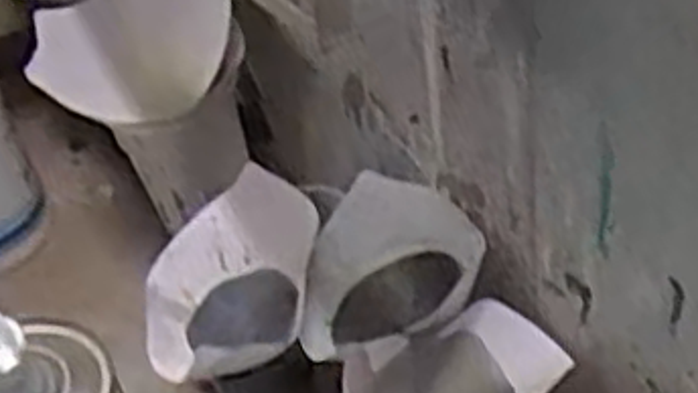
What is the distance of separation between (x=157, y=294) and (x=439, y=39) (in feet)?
0.75

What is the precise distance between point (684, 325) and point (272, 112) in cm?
38.0

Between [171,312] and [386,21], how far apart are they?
0.683 feet

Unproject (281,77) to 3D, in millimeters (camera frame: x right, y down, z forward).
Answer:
(-43, -77, 781)

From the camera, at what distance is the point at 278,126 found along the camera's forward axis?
2.765 feet

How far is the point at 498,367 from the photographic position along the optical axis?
2.137 ft

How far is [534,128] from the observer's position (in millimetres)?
574

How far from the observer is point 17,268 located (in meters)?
0.86

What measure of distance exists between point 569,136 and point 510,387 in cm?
16.7

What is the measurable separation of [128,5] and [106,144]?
16.0 cm

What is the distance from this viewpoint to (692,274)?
0.51 meters

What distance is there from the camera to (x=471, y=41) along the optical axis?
57.3cm

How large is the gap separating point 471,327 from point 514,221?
2.56 inches

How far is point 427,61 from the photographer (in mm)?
614

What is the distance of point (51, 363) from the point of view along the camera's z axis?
61.3 cm

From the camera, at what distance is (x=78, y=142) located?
2.958ft

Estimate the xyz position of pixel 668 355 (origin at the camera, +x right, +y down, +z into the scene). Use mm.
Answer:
(150, 75, 551)

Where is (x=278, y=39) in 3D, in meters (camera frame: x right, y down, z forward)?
(-0.042, -0.095, 0.731)
